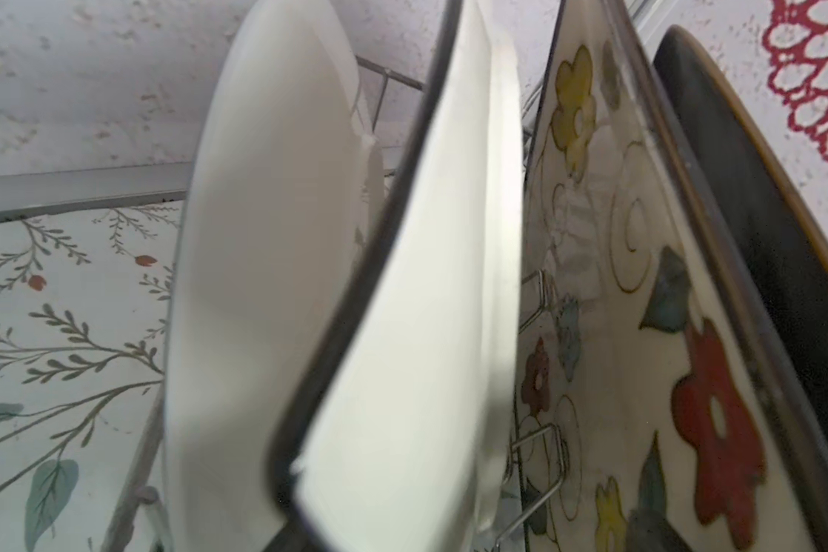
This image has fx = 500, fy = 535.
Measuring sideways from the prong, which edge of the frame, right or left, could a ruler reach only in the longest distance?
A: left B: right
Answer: A
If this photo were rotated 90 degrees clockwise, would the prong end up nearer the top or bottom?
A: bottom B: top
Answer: A
